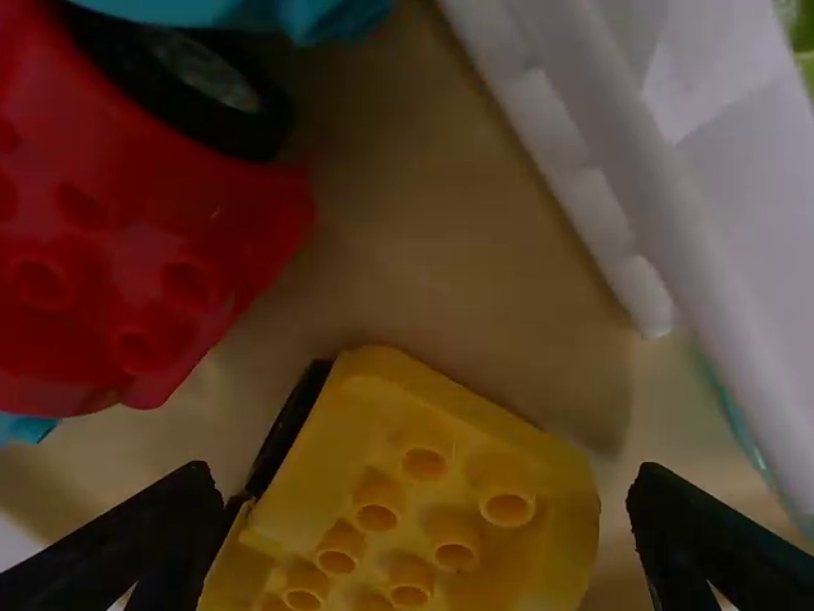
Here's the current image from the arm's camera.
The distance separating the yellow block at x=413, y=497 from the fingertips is 0.002 metres.
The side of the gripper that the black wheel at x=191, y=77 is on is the left.
